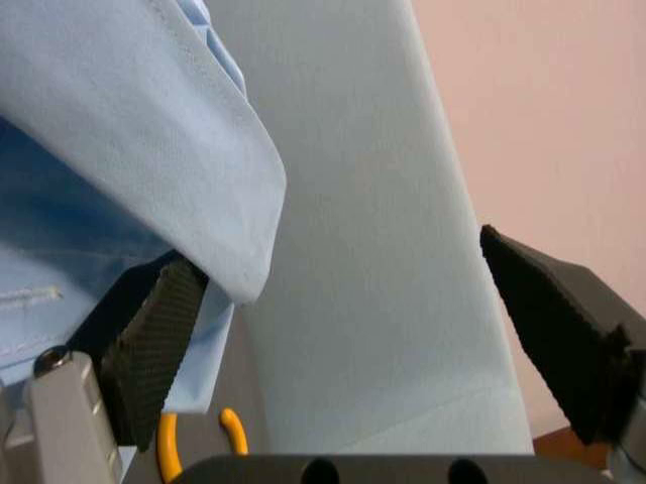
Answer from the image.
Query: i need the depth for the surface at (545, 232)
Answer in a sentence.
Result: The distance from the camera to the surface at (545, 232) is 532 mm.
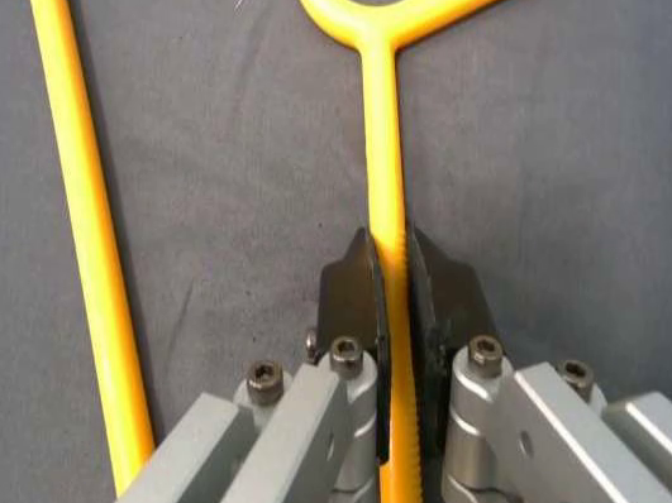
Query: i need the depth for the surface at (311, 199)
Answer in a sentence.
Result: The distance from the camera to the surface at (311, 199) is 151 mm.
